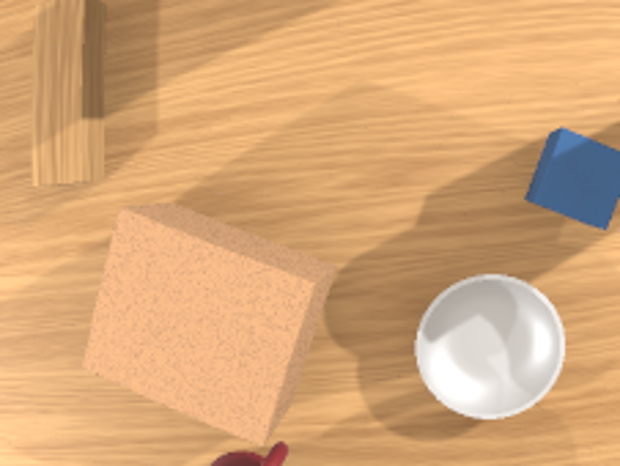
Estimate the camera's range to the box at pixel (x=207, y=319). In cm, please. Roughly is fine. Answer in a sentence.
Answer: I'd say 33 cm.
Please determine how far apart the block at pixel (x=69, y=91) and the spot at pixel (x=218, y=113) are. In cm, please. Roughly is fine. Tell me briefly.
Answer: About 10 cm apart.
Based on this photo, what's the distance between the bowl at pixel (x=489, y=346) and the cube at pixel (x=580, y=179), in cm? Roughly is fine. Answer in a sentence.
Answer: The distance is about 12 cm.
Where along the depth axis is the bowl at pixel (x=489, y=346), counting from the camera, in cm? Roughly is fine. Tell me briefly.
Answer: Close to 37 cm.
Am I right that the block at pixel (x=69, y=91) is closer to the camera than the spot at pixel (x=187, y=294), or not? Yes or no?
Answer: No
